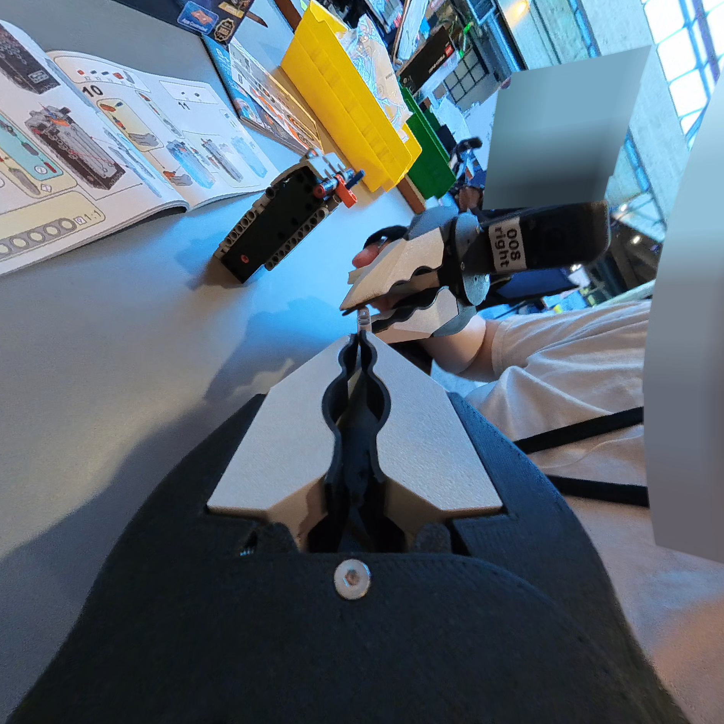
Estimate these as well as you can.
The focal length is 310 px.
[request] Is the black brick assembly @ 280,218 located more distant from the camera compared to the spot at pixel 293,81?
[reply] No
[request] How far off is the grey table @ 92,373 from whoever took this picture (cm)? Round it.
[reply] From the lens, the grey table @ 92,373 is about 16 centimetres away.
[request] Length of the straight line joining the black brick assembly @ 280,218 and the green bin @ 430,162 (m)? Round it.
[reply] Going straight from the black brick assembly @ 280,218 to the green bin @ 430,162 covers 0.85 metres.
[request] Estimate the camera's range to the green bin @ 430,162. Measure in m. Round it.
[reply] The depth of the green bin @ 430,162 is 0.89 metres.
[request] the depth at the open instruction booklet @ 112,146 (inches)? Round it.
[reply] The open instruction booklet @ 112,146 lies at roughly 8 inches from the camera.
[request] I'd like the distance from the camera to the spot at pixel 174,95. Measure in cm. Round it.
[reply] The spot at pixel 174,95 appears at a camera distance of 30 centimetres.
